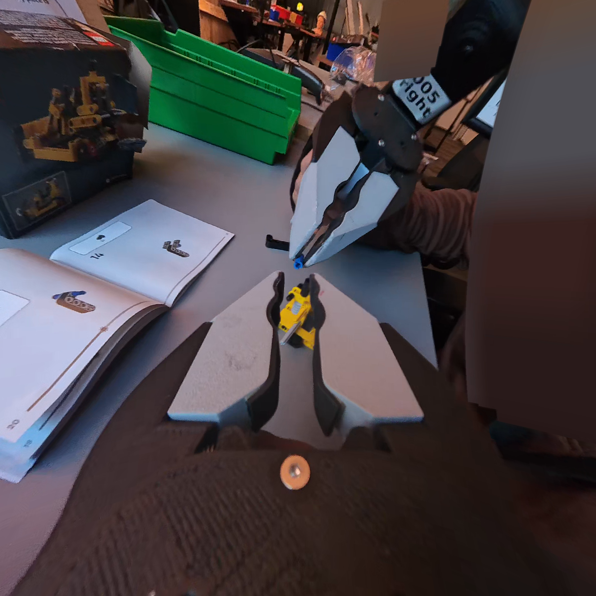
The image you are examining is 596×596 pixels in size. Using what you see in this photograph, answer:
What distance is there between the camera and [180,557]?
40 mm

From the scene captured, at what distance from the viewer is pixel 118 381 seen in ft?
0.52

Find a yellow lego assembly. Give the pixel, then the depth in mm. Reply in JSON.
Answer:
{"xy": [298, 317], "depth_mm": 199}

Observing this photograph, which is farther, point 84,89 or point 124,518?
point 84,89

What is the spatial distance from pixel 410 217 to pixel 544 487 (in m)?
0.30

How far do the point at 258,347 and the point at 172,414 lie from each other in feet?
0.10

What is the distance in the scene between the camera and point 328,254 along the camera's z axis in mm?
164

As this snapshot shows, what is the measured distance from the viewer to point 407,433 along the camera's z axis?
6.0 cm

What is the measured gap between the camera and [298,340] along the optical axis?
211 millimetres

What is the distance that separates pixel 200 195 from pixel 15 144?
0.17 metres

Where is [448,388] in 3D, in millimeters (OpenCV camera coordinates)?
(43, 26, 71)

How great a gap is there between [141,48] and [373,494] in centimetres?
52.4

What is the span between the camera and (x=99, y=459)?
2.17 inches

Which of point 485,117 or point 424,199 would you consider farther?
point 485,117

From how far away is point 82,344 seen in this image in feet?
0.45

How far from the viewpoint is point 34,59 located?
6.29 inches

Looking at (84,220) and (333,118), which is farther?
(84,220)

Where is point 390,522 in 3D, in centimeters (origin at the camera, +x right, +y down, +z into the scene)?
(1.6, 3.9, 4.3)
